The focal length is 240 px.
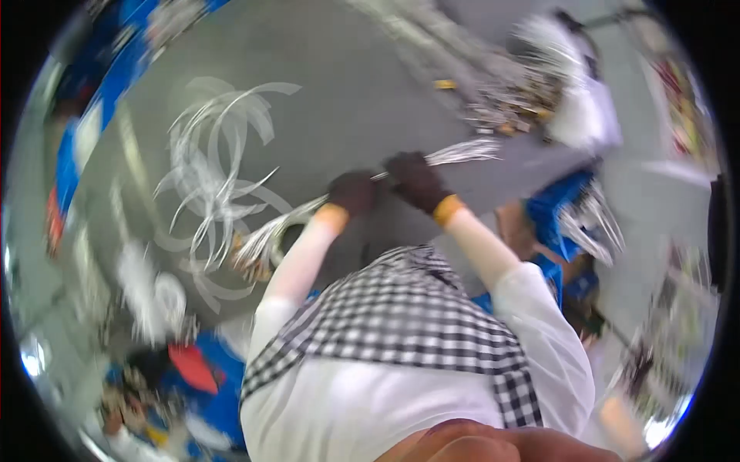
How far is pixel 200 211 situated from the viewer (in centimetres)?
53.8

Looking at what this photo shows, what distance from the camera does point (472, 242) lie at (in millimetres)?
389

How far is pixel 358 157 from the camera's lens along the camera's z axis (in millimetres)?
558

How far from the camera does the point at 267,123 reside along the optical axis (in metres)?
0.500

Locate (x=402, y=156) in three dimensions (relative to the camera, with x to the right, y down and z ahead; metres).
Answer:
(0.084, -0.177, 0.526)

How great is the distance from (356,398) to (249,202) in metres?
0.540

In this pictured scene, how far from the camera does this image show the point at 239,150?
1.668ft

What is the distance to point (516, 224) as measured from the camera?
4.539 ft

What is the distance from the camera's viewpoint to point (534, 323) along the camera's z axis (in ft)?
0.718

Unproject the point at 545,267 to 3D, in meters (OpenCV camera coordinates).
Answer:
(1.166, 0.227, 1.215)

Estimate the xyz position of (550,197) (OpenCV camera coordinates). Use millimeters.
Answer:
(1060, -210, 1055)

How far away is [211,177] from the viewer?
0.514 metres

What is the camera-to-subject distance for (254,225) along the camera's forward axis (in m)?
0.747
